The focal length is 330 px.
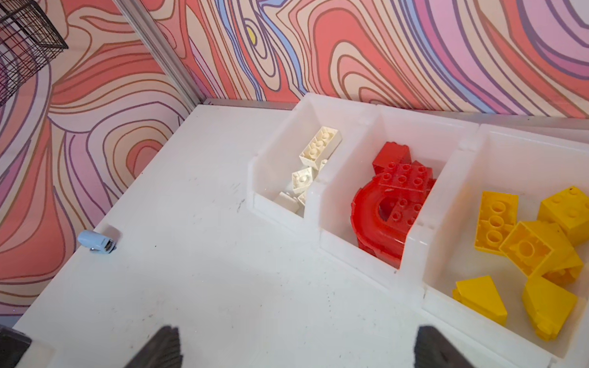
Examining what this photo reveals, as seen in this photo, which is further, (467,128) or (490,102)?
(490,102)

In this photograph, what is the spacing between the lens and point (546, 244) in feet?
0.891

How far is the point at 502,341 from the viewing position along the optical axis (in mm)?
260

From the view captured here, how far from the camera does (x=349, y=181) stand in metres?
0.396

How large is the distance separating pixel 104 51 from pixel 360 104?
554 mm

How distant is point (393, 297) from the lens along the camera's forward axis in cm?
32.1

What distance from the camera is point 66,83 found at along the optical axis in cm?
61.6

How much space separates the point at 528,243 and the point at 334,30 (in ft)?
1.218

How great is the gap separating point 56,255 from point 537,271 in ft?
2.568

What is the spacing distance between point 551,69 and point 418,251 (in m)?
0.282

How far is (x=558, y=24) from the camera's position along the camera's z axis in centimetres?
34.3

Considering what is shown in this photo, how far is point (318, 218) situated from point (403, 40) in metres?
0.269

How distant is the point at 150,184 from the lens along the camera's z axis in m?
0.668

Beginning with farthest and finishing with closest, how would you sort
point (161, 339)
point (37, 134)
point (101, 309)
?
point (37, 134), point (101, 309), point (161, 339)

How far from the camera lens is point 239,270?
1.487 ft

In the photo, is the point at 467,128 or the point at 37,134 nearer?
the point at 467,128

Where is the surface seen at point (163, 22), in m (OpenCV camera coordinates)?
(-0.289, -0.333, 0.692)

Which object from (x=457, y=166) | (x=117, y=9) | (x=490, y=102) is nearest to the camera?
(x=457, y=166)

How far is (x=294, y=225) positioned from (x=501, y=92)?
32.4cm

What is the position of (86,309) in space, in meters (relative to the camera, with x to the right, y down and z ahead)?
(-0.327, 0.182, 0.526)

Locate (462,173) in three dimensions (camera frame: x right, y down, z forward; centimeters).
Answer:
(16.2, -1.1, 31.2)

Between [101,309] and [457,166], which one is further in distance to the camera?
[101,309]

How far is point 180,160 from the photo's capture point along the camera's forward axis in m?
0.677
